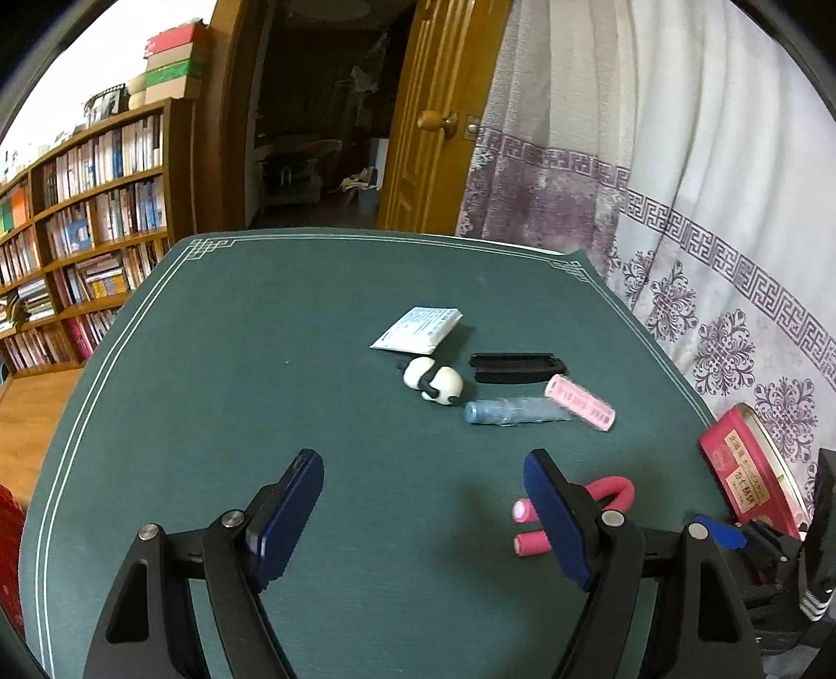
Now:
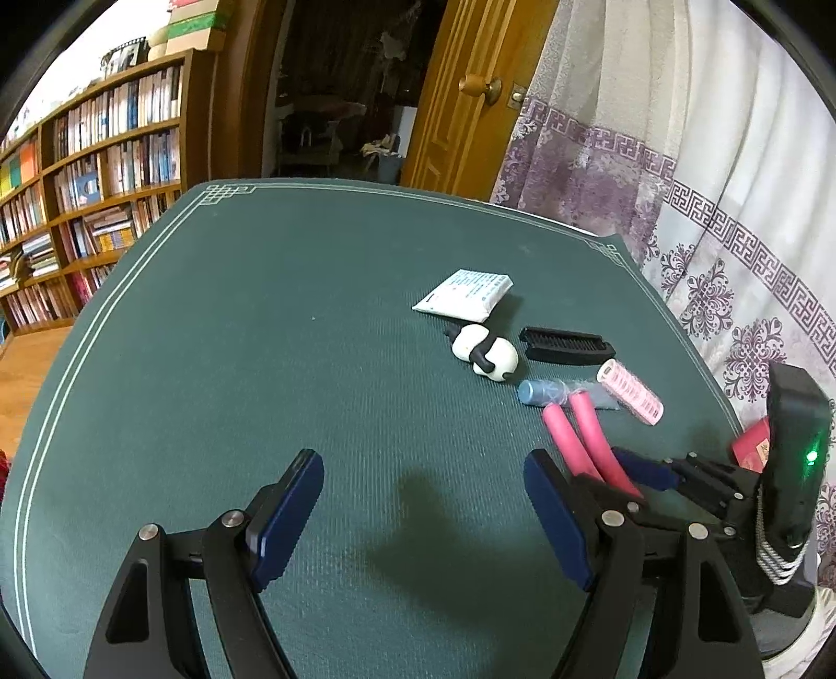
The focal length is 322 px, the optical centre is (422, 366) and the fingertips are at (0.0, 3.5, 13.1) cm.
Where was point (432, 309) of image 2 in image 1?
[386, 346]
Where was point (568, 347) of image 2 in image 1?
[516, 367]
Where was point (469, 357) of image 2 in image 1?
[418, 385]
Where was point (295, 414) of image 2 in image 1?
[275, 444]
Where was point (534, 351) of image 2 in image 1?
[481, 374]
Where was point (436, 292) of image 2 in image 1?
[390, 331]
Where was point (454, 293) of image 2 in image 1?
[405, 330]
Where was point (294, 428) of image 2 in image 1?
[274, 455]
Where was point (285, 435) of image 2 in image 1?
[267, 462]
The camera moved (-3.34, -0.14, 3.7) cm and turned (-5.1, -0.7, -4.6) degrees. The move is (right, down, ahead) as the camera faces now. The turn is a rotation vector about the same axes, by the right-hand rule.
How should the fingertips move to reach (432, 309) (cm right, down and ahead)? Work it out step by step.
Same point in image 1: (386, 346)
Lens distortion: small
With the camera's turn undone = (386, 346) rotated by (5.1, 0.7, 4.6) degrees = (393, 314)
Shift in x = 393 - 432 = -39 px
Pixels from centre = 393 - 422 = -29 px
Depth = (focal length * move right - pixels from centre * move ahead) / shift = (322 * (-3.34) - (-29) * 3.7) / (-39) = (-1075.48 - (-107.3)) / (-39) = -968.18 / (-39) = 24.8 cm
Right of the camera = (x - centre x) * depth / focal length = (432 - 422) * 24.8 / 322 = 0.8 cm
Down from the camera = (y - centre y) * depth / focal length = (309 - 366) * 24.8 / 322 = -4.4 cm
From the fingertips = (right, down, depth) - fingertips = (0.8, -4.4, 24.8) - (0.0, 3.5, 13.1) = (0.8, -7.9, 11.7) cm
Between the fingers? no
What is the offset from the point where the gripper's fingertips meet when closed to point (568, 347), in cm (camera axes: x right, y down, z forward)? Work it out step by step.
Same point in image 1: (516, 367)
Lens distortion: too large to triangulate
Estimated depth ≈ 26.1 cm
Right of the camera ≈ 12.8 cm
Down from the camera ≈ -1.7 cm
From the fingertips = (right, down, depth) - fingertips = (12.8, -1.7, 26.1) - (0.0, 3.5, 13.1) = (12.8, -5.2, 13.0) cm
Between the fingers? no
